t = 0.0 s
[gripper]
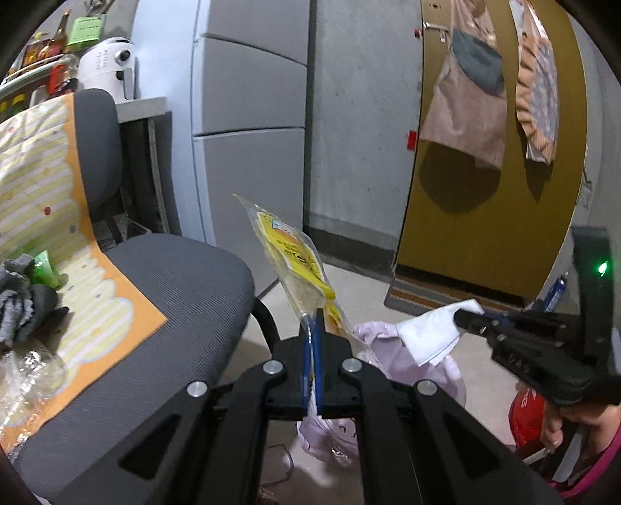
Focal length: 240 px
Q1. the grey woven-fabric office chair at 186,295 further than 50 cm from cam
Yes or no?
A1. No.

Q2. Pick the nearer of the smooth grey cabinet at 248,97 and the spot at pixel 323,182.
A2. The smooth grey cabinet at 248,97.

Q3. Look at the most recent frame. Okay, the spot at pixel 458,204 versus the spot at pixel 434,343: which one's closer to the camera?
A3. The spot at pixel 434,343.

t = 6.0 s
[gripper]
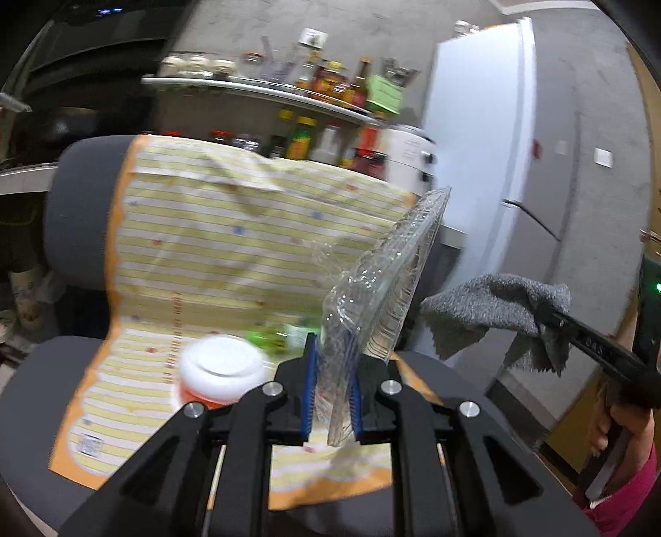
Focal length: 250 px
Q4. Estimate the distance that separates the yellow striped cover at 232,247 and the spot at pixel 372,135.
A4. Around 54.1 cm.

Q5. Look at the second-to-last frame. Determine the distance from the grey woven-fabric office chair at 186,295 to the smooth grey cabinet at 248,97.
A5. Around 58.0 cm.

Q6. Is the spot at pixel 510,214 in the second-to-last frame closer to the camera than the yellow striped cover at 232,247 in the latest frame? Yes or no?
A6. No.

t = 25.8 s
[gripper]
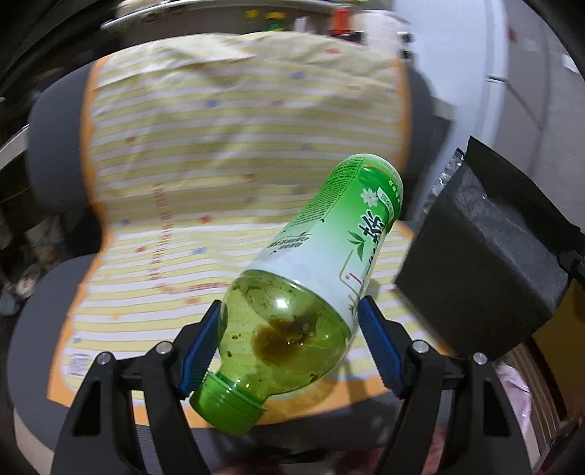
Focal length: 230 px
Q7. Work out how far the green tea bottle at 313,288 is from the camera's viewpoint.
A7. Around 8.6 cm.

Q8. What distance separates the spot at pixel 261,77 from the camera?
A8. Around 26.4 cm.

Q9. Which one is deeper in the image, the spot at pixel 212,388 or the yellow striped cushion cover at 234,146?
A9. The yellow striped cushion cover at 234,146.

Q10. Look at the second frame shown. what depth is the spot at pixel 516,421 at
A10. Around 85.3 cm.

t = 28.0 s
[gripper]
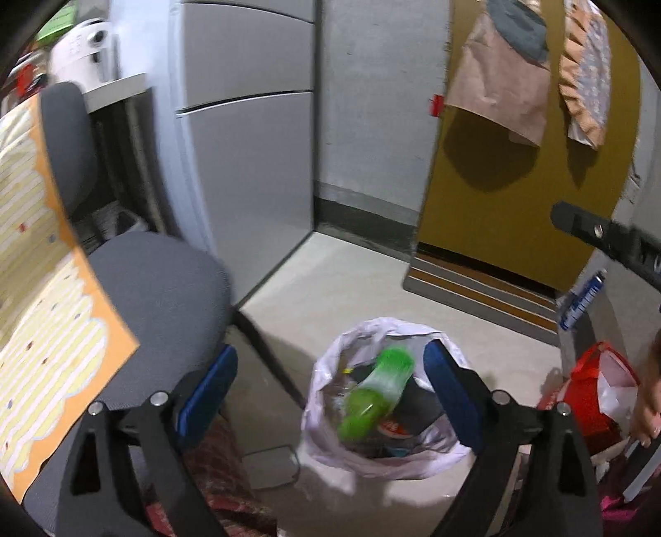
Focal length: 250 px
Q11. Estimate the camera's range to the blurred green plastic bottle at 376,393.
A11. Around 32.2 cm.

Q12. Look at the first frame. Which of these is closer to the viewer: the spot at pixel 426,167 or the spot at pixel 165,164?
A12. The spot at pixel 165,164.

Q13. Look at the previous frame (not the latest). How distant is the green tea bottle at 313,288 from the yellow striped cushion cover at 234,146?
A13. Around 29.5 cm.

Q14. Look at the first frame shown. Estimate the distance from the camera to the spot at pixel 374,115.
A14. Around 77.7 cm.

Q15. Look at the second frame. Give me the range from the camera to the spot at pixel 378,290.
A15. Around 9.5 cm.

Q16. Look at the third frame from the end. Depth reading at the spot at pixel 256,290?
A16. Around 42.6 cm.

